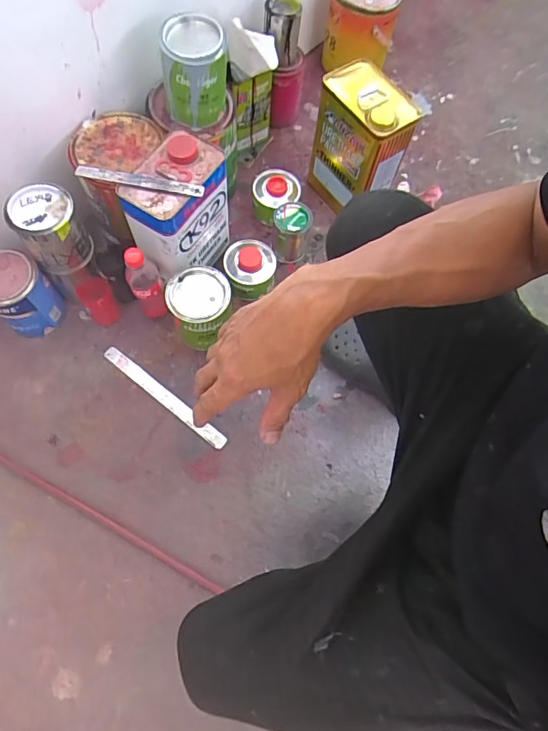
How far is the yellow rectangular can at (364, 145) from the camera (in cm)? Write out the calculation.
Opposite edges: (360, 60), (337, 212)
Actual span ~ 29.9 cm
Span in pixels = sqrt((360 - 337)**2 + (212 - 60)**2) = 154 px
Focal length ~ 460 px
Distance from the camera = focal length * actual span / span in pixels = 460 * 29.9 / 154 = 89.3 cm
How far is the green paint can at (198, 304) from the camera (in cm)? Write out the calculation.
Opposite edges: (199, 266), (199, 351)
Actual span ~ 15.1 cm
Span in pixels = 351 - 266 = 85 px
Distance from the camera = focal length * actual span / span in pixels = 460 * 15.1 / 85 = 81.7 cm
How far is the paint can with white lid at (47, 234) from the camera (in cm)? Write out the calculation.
Opposite edges: (21, 188), (84, 263)
Actual span ~ 16.0 cm
Span in pixels = sqrt((84 - 21)**2 + (263 - 188)**2) = 98 px
Distance from the camera = focal length * actual span / span in pixels = 460 * 16.0 / 98 = 75.1 cm
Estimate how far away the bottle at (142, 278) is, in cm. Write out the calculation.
Opposite edges: (128, 248), (162, 316)
Actual span ~ 13.4 cm
Span in pixels = sqrt((162 - 128)**2 + (316 - 248)**2) = 76 px
Distance from the camera = focal length * actual span / span in pixels = 460 * 13.4 / 76 = 81.1 cm
